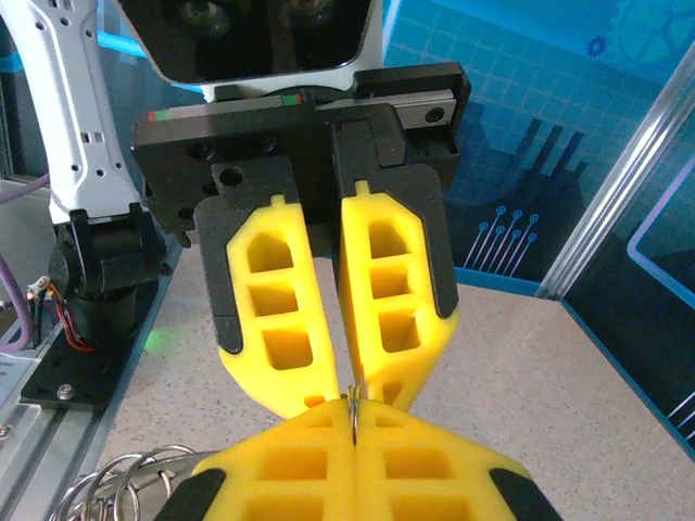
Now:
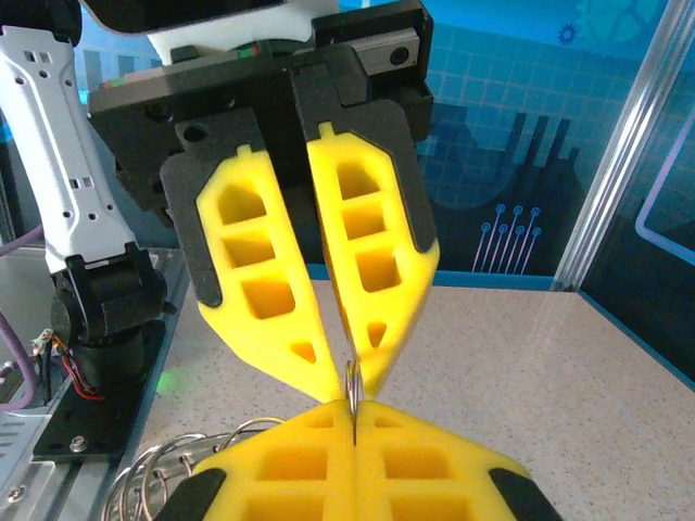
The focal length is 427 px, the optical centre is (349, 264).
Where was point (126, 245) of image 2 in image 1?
[131, 205]
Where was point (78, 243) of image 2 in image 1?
[84, 198]
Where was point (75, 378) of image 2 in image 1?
[67, 327]
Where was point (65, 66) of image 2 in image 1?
[87, 16]
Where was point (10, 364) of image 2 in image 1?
[2, 303]
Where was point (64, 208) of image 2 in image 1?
[73, 161]
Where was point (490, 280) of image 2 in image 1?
[479, 279]
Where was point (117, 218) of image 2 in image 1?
[125, 177]
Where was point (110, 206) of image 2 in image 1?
[118, 164]
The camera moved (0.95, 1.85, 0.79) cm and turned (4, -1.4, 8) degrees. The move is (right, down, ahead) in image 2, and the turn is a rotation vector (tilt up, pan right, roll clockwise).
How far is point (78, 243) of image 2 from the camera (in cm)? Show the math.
In image 1: (84, 198)
Lens distortion: small
Corrected for the turn = (84, 198) rotated by (-4, 1.4, -8) degrees = (95, 265)
Parallax in y = 265 - 243 = 22 px
Pixels from centre = 265 - 264 = 1 px
Depth = (focal length × move down - pixels from centre × move ahead) / parallax = (427 × 1.85 - 1 × 0.79) / 22 = (789.95 - 0.79) / 22 = 789.16 / 22 = 35.9 cm
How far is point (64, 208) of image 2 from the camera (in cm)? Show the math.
In image 1: (73, 161)
Lens distortion: small
Corrected for the turn = (73, 161) rotated by (-4, 1.4, -8) degrees = (81, 231)
Parallax in y = 231 - 208 = 23 px
Pixels from centre = 231 - 264 = -33 px
Depth = (focal length × move down - pixels from centre × move ahead) / parallax = (427 × 1.85 - (-33) × 0.79) / 23 = (789.95 - (-26.07)) / 23 = 816.02 / 23 = 35.5 cm
